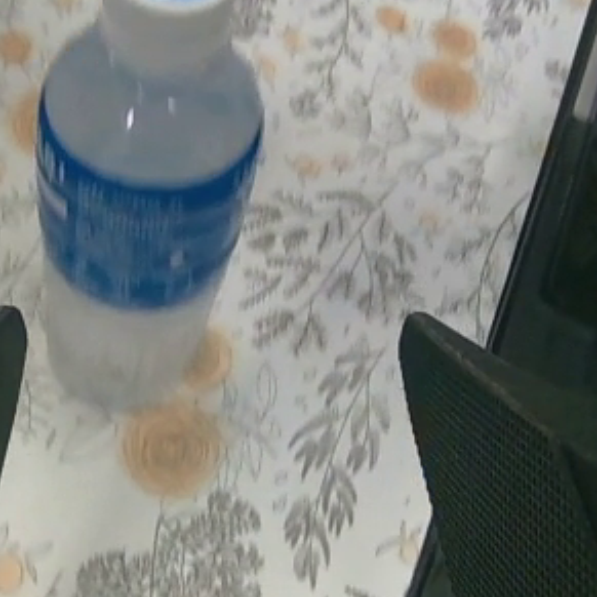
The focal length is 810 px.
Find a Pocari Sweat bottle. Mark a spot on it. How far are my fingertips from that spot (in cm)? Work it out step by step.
Where the fingertips would meet: at (206, 328), depth: about 14.9 cm
Pocari Sweat bottle: at (150, 115), depth: about 19.4 cm
Ahead = object depth - fingertip depth = 19.4 - 14.9 = 4.5 cm
Right of the fingertips: about -1.4 cm
Down from the fingertips: about -4.6 cm
Straight-line distance = sqrt(ahead^2 + right^2 + down^2) = sqrt(4.5^2 + (-1.4)^2 + (-4.6)^2) = 6.6 cm
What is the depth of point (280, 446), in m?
0.335
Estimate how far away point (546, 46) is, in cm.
48.8
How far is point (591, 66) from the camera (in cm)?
48.5
